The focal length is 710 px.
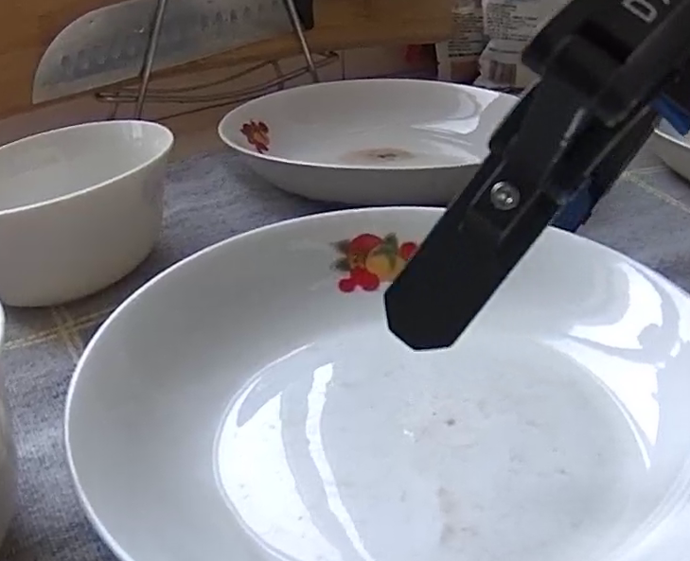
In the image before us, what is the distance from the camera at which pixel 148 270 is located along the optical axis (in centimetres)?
28.8

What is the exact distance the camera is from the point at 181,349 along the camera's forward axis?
203 mm

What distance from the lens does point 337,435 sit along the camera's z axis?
18.6cm

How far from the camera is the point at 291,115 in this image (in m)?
0.42

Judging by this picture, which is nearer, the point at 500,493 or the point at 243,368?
the point at 500,493

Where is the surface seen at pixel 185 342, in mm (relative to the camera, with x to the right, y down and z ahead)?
(-47, 17, 205)

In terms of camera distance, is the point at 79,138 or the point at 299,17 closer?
the point at 79,138

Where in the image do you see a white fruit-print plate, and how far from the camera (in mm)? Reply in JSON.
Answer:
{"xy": [420, 455], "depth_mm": 178}

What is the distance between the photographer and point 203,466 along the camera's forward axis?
172 mm

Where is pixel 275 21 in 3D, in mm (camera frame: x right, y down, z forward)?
(-46, -172, 441)

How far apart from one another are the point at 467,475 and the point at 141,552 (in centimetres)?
8.6

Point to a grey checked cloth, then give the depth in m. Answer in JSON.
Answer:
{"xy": [231, 181], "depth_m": 0.375}

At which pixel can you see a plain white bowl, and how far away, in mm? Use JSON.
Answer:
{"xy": [51, 219], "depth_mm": 233}

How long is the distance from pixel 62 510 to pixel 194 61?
32.4 cm

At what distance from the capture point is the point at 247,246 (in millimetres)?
235

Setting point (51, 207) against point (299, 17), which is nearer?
point (51, 207)

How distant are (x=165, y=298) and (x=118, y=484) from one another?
0.08 meters

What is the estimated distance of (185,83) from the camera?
1.562 feet

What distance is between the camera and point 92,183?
1.044ft

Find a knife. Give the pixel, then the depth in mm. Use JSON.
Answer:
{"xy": [250, 10], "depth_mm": 431}

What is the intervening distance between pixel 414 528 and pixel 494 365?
0.07m
